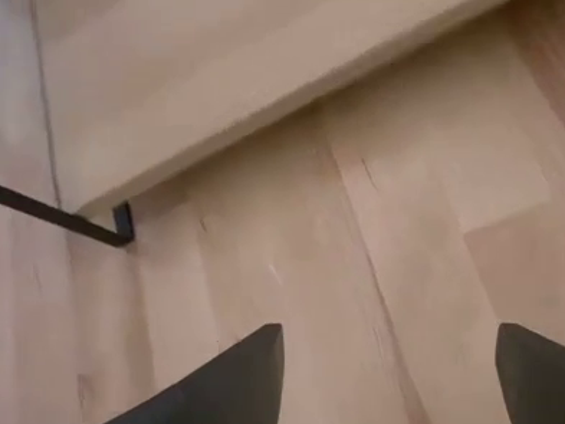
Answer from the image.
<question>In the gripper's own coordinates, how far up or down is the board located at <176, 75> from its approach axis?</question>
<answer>Up: 0.061 meters.</answer>
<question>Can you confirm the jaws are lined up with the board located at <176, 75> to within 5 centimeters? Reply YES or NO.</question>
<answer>NO.</answer>
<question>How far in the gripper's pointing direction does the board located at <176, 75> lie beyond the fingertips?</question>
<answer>Approximately 0.173 meters.</answer>
